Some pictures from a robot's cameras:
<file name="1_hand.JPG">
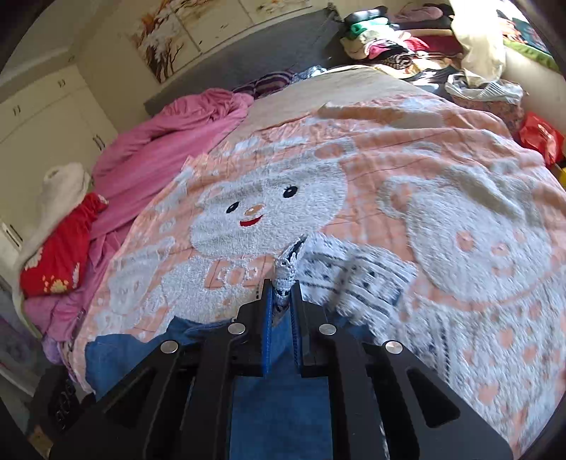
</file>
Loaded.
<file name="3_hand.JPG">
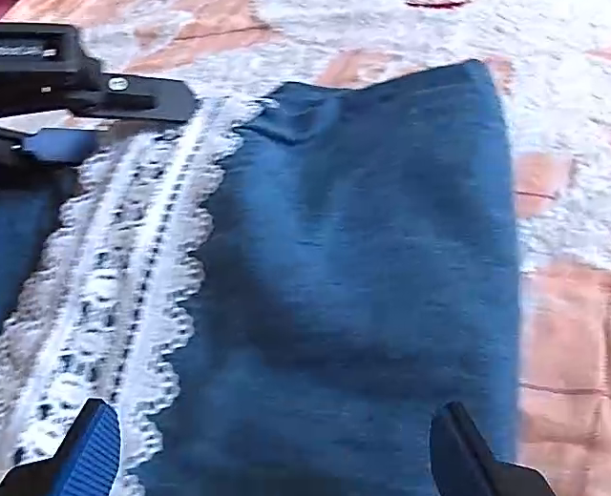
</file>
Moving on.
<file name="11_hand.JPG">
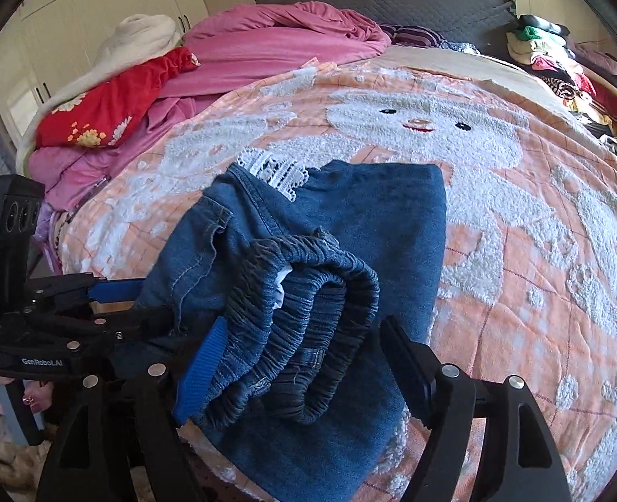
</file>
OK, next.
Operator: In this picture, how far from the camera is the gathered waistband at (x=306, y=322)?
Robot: 11.0 cm
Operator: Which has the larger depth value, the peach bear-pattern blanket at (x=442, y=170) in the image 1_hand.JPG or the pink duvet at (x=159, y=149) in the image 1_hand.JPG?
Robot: the pink duvet
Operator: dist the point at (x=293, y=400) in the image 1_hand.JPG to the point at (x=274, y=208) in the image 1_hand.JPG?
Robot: 26.3 cm
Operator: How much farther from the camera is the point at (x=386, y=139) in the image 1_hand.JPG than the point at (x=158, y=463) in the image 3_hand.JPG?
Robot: 15.1 cm
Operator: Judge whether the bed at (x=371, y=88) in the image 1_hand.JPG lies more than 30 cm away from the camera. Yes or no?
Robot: yes
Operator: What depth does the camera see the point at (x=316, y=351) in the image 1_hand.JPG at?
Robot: 6.7 cm
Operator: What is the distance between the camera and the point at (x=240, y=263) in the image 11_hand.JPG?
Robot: 13.4 cm
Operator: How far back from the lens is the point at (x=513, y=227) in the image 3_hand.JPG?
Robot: 18.8 cm
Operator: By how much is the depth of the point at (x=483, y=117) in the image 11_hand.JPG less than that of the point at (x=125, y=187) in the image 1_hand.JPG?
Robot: 33.2 cm
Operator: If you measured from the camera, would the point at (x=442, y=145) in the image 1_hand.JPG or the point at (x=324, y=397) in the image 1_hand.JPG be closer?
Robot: the point at (x=324, y=397) in the image 1_hand.JPG
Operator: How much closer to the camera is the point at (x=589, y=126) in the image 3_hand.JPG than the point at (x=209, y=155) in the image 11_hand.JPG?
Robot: 10.6 cm
